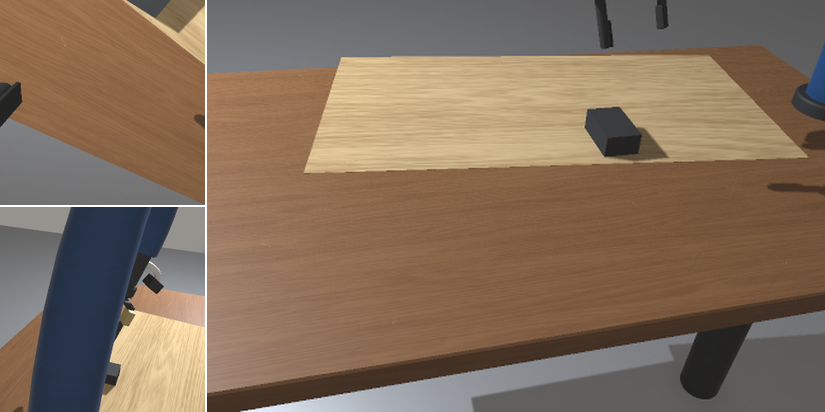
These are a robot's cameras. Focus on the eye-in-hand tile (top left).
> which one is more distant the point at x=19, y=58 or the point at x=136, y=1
It would be the point at x=19, y=58.
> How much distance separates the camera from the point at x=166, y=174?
About 450 mm from the camera.
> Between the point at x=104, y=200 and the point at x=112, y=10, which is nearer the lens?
The closer one is the point at x=112, y=10.
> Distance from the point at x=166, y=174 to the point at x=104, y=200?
It comes to 1889 mm.
